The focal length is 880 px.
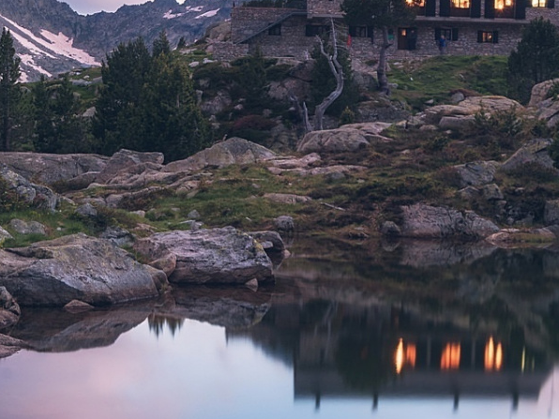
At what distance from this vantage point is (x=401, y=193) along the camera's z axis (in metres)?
60.9

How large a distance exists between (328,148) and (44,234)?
35.1 m

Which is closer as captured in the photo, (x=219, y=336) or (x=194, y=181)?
(x=219, y=336)

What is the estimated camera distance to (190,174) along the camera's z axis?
61475 millimetres

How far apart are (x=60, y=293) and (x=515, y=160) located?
131 ft

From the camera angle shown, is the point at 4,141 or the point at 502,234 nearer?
the point at 502,234

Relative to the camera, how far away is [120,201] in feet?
182

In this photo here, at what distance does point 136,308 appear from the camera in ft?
113

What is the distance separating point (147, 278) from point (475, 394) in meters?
16.5

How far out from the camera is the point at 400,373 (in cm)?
2599

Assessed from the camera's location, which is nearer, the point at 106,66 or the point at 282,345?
the point at 282,345

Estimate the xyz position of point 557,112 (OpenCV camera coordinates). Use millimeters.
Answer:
(21514, -7454, 66407)

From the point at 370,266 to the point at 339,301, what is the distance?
386 inches

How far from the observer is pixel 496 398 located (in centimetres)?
2357

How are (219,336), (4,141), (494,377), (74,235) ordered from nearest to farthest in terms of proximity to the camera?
1. (494,377)
2. (219,336)
3. (74,235)
4. (4,141)

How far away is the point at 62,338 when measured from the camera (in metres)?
28.9

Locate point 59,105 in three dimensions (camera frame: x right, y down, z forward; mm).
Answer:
(-18338, -8803, 75408)

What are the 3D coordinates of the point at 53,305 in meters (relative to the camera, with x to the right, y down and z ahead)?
(-8.17, 3.48, 32.98)

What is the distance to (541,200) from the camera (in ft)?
198

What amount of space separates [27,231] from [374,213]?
27.8 m

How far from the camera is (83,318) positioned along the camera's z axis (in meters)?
32.1

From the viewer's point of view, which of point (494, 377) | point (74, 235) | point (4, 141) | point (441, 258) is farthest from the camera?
point (4, 141)

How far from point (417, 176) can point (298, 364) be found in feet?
122
